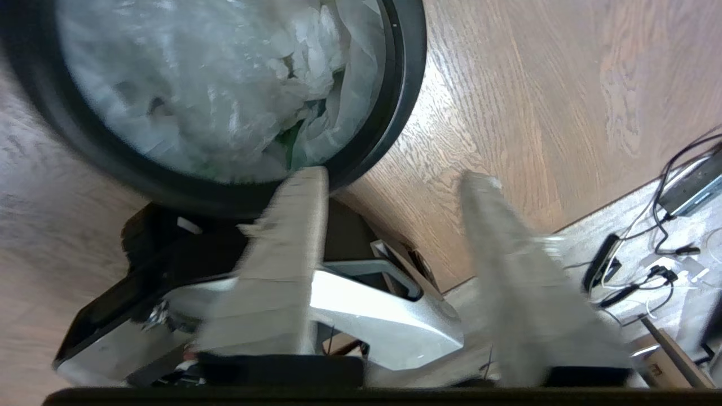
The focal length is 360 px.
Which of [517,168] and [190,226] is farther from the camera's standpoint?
[517,168]

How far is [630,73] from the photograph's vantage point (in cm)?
65.8

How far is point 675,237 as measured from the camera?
1.099 m

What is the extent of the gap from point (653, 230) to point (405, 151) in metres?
0.862

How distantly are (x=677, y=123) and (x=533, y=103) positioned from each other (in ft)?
1.276

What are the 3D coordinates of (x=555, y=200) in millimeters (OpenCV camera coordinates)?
(464, -11, 875)

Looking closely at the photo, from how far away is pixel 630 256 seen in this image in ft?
3.655

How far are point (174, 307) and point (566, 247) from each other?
985mm

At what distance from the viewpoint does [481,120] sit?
66.1 centimetres

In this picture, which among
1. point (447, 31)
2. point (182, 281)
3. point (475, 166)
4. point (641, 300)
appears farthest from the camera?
point (641, 300)

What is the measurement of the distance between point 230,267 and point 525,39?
0.552 meters

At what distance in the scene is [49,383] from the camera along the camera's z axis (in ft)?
2.855

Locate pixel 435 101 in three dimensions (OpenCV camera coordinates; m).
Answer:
(0.122, -0.175, 0.613)

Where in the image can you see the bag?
(225, 84)

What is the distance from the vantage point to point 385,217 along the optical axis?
0.785 metres

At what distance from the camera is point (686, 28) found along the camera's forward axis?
24.29 inches

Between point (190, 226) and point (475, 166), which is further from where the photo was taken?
point (475, 166)

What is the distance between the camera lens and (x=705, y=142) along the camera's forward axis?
841 millimetres
